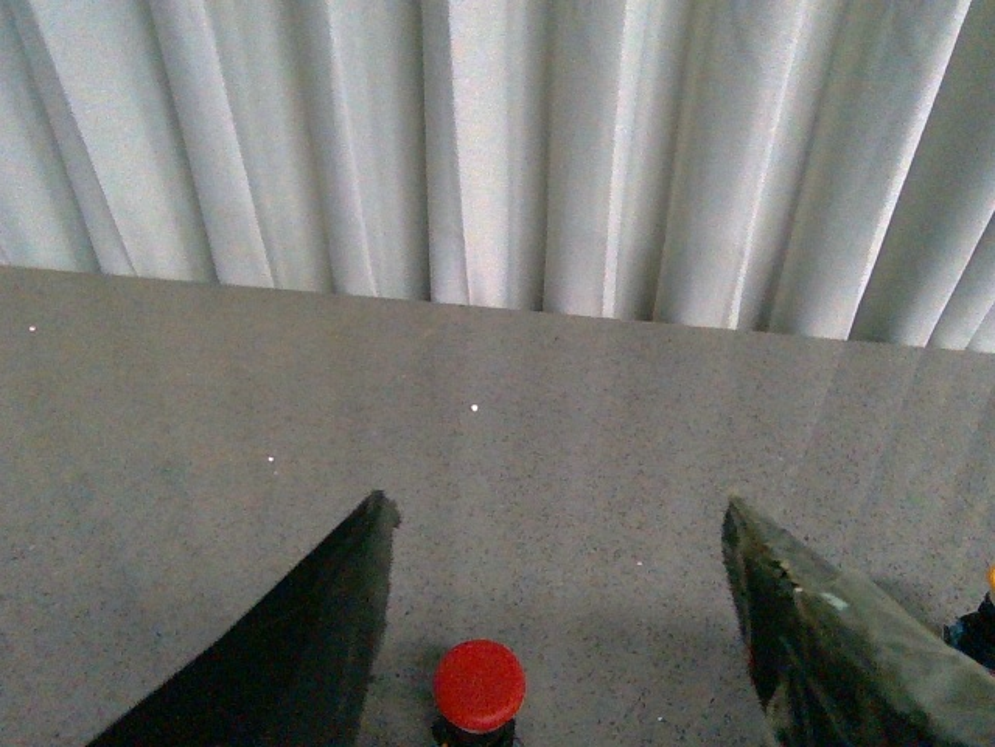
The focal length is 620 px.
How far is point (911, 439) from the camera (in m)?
0.512
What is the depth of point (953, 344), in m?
0.652
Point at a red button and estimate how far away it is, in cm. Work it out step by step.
Position in the image: (478, 687)
Edge pixels: (432, 693), (524, 693)
Size in pixels = 524 - 432 = 92 px
True size ≈ 3.8 cm
Distance = focal length * true size / size in pixels = 620 * 3.8 / 92 = 25.6 cm
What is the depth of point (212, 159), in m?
0.669
